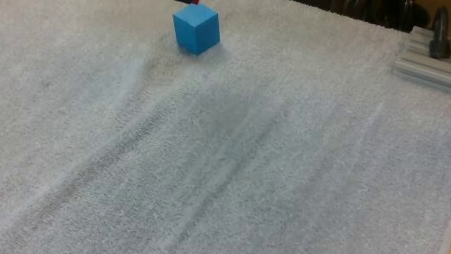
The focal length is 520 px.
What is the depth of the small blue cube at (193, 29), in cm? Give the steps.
Actual size ~ 5.6 cm
Endpoints: (175, 31), (218, 27)
Size in the image = sqrt((218 - 175)**2 + (31 - 27)**2) = 43 px
Distance from the camera = focal length * actual size / size in the image = 520 * 5.6 / 43 = 67.7 cm
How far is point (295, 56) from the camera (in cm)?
65.4
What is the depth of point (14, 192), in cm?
53.2
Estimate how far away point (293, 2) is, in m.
0.731
